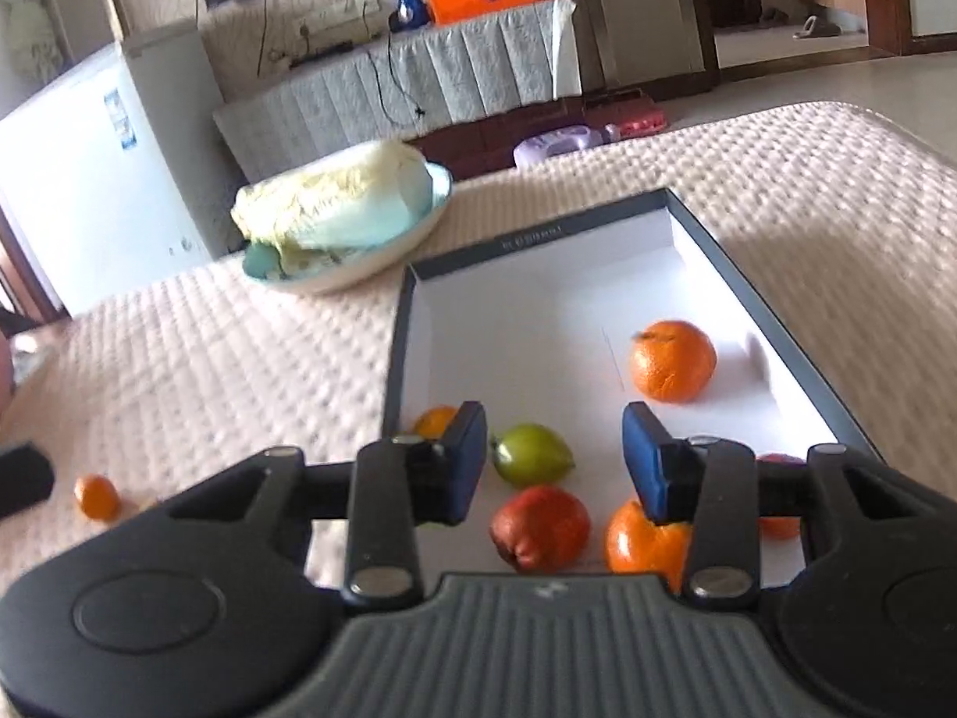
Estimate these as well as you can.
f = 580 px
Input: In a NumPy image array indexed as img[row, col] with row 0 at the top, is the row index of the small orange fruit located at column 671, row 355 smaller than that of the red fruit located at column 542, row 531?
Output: yes
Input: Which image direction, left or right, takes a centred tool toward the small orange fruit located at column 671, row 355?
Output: right
